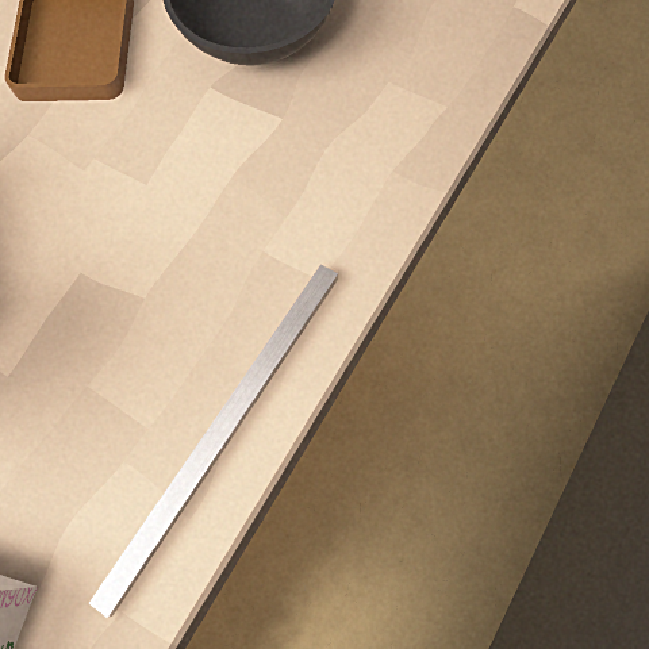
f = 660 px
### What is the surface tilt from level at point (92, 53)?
~0°

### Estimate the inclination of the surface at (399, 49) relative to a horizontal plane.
~0°

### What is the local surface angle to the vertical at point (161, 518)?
~89°

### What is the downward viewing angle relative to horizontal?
~70°

